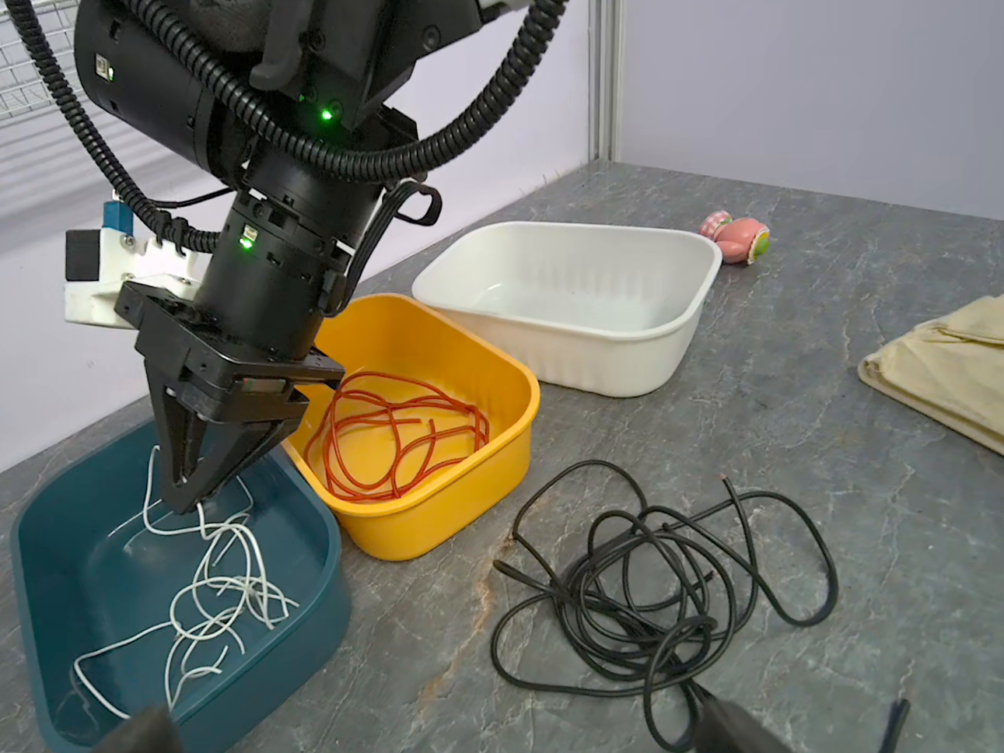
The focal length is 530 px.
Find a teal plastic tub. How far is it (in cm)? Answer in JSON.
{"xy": [101, 574], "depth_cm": 39.3}
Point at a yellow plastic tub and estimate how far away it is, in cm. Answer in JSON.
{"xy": [386, 334], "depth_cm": 50.2}
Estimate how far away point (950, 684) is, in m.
0.242
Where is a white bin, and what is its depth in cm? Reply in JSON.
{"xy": [583, 299], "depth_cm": 52.8}
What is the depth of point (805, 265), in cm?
49.9
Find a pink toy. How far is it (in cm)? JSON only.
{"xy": [739, 237], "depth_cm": 50.3}
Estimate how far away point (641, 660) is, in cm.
27.8
